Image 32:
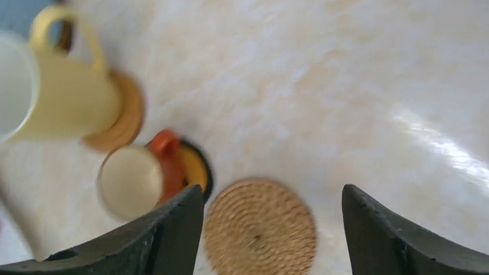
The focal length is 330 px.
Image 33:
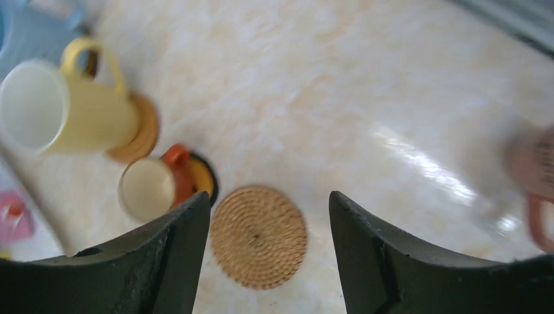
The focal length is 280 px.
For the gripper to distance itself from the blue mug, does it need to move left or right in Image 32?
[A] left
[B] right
B
